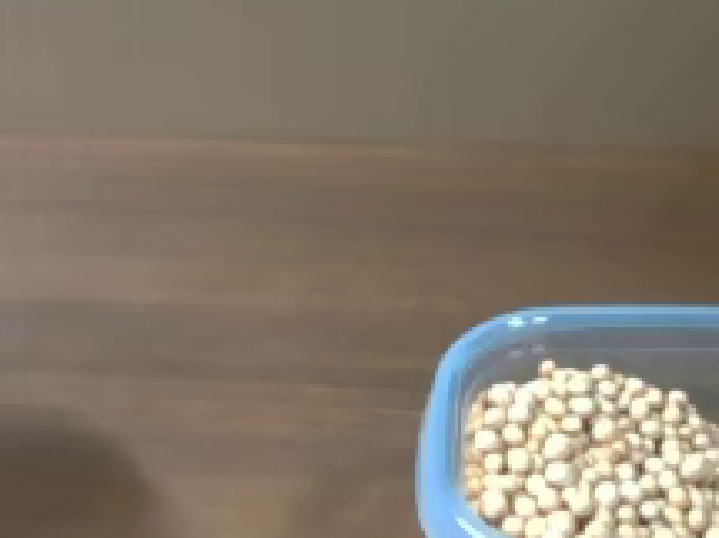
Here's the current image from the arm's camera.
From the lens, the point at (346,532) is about 367 millimetres away.
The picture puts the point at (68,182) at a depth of 601 millimetres.
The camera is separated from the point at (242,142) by 640 millimetres.
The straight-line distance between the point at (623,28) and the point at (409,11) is 120 millimetres.
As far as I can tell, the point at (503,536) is 259 millimetres from the camera.
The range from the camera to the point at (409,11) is 597 millimetres.
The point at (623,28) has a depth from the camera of 587 millimetres.
